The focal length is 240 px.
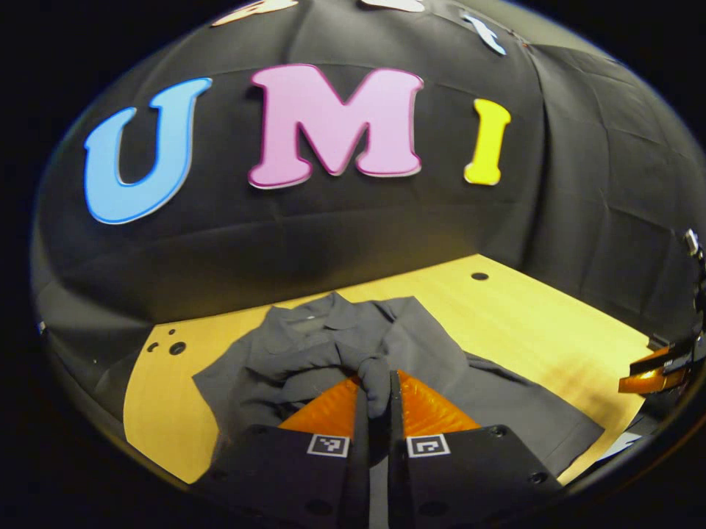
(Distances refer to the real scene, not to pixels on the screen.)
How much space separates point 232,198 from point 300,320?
11.94 inches

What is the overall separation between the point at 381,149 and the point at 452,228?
12.44 inches

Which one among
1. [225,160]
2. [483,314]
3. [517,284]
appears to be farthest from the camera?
[517,284]

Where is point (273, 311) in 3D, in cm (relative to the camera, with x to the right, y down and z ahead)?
(-17.5, 11.3, 48.1)

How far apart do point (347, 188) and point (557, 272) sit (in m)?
0.735

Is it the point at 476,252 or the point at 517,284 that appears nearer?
the point at 517,284

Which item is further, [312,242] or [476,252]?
[476,252]

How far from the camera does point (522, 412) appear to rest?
0.642ft

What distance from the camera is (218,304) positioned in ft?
1.685

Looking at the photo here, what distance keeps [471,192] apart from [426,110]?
0.927ft

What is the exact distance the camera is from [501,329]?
1.223 ft

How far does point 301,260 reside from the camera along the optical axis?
526 millimetres

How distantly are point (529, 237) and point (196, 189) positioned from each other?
3.187 feet

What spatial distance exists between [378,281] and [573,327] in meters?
0.505

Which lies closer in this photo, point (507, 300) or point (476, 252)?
point (507, 300)

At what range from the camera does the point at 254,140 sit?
0.357 m

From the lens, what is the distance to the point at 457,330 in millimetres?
399

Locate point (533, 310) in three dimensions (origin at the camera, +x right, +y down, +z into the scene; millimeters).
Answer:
(400, 116, 403)

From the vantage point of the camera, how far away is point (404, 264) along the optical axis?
0.606 m

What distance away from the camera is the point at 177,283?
441 millimetres

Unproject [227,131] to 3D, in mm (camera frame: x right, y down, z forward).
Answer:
(-244, -281, 327)

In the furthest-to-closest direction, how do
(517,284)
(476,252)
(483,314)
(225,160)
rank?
(476,252)
(517,284)
(483,314)
(225,160)

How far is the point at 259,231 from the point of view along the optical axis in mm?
454
